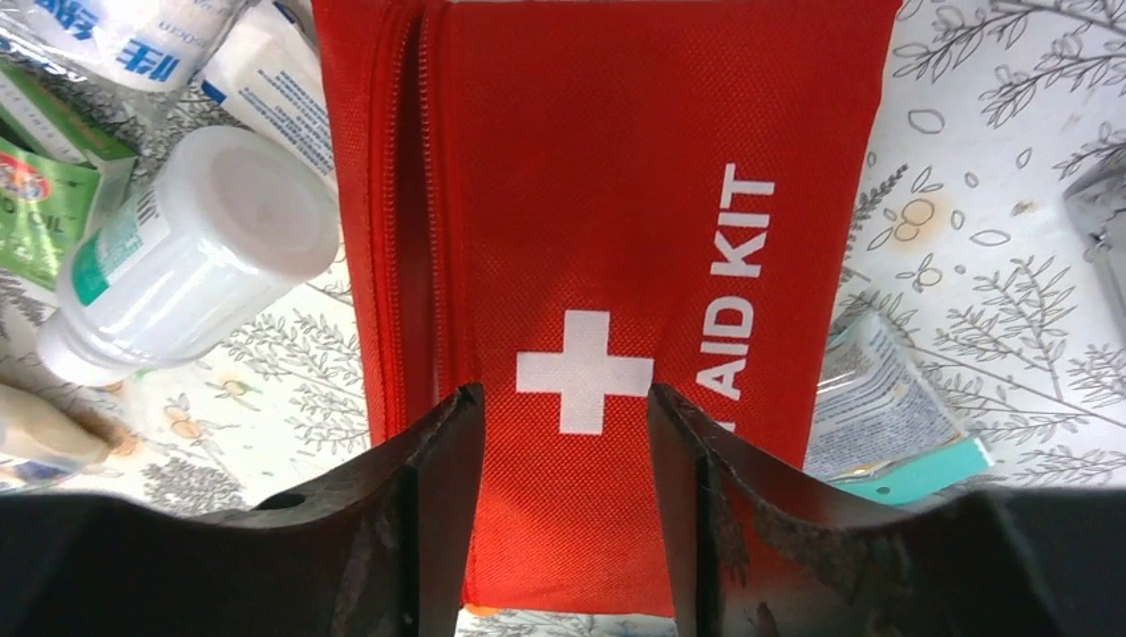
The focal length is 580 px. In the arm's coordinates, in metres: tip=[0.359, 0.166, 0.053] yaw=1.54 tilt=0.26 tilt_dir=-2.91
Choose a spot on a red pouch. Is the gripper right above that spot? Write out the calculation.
Red pouch: pixel (599, 151)
Going straight down, the gripper lands at: (567, 374)
Gap right in the image ≈ 0.007 m
Gap up in the image ≈ 0.056 m
Image right, in the arm's axes = (cos(yaw), sin(yaw)) = (cos(1.54), sin(1.54)) = (0.031, 1.000)
Image up, in the arm's axes = (-sin(yaw), cos(yaw)) = (-1.000, 0.031)
Move = gap right · image right + gap up · image up = 0.007 · (0.031, 1.000) + 0.056 · (-1.000, 0.031) = (-0.056, 0.009) m
New position = tip + move = (0.359, 0.166) + (-0.056, 0.009) = (0.303, 0.175) m
Length of the move = √((-0.056)² + 0.009²) = 0.057 m
Lined up (within 0.02 m)? 0.057 ≥ 0.02, so no
